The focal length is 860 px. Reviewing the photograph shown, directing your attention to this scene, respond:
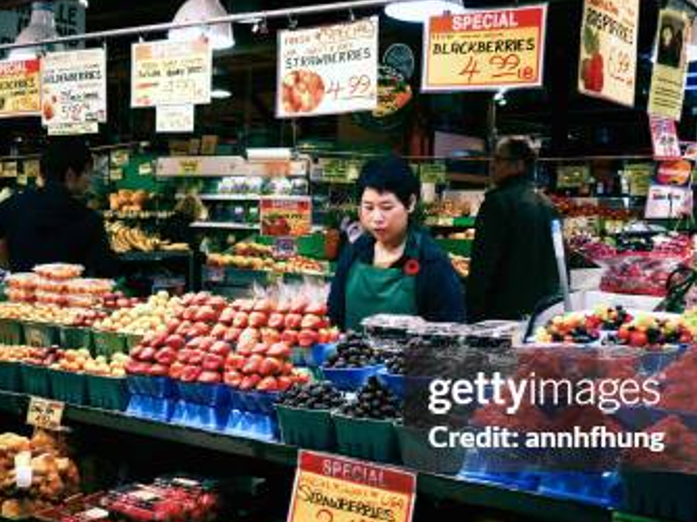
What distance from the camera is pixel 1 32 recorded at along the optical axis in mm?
8500

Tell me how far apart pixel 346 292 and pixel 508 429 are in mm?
1955

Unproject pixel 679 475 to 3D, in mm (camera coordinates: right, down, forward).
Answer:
(781, 508, 2094)

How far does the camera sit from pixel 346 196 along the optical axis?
13312 mm

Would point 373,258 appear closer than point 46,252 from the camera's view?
Yes

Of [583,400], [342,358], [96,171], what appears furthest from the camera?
[96,171]

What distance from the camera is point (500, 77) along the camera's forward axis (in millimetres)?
4558

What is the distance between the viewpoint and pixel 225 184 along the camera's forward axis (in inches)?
533

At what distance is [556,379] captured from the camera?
91.6 inches

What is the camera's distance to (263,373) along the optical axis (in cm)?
300

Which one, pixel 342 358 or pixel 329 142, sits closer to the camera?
pixel 342 358

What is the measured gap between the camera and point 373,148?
44.9 ft

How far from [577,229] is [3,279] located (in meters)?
9.51

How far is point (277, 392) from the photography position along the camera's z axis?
9.54 ft

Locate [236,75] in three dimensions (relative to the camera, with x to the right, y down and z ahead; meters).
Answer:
(-2.22, -3.65, 16.87)

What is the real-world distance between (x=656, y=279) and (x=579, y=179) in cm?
1187

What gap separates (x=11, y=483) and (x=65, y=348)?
2.23ft

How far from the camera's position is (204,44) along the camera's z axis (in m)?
5.40

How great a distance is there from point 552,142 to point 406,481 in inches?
756

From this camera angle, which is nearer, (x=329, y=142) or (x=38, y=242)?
(x=38, y=242)

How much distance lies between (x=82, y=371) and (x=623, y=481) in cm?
216

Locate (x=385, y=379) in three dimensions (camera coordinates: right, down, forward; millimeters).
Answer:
(115, 372, 2711)

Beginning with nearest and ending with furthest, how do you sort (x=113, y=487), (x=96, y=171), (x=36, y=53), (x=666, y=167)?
(x=113, y=487) < (x=36, y=53) < (x=666, y=167) < (x=96, y=171)
